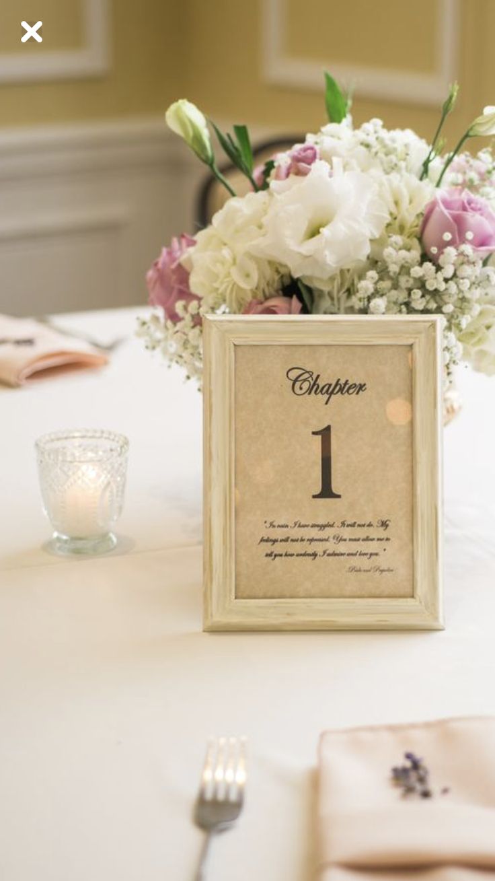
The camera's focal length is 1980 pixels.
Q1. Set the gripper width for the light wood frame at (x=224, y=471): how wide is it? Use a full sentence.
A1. Side to side, the width of the light wood frame at (x=224, y=471) is about 0.15 metres.

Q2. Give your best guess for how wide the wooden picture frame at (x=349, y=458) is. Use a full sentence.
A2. In reality, the wooden picture frame at (x=349, y=458) is 0.15 metres wide.

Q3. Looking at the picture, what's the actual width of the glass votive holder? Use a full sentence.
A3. The physical width of the glass votive holder comes out to 0.06 metres.

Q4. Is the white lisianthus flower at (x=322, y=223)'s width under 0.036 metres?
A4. No.

